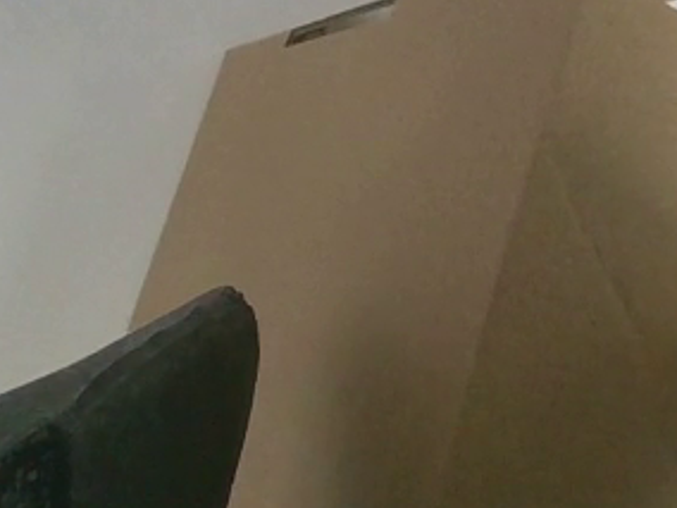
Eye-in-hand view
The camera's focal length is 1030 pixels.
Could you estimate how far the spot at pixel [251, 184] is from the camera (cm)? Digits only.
22.3
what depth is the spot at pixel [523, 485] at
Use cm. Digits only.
12.5
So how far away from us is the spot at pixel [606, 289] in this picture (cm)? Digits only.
12.6
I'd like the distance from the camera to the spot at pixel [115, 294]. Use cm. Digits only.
28.1
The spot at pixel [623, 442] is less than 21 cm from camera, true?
Yes.
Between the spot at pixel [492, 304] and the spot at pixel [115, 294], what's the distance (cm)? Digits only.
17.5
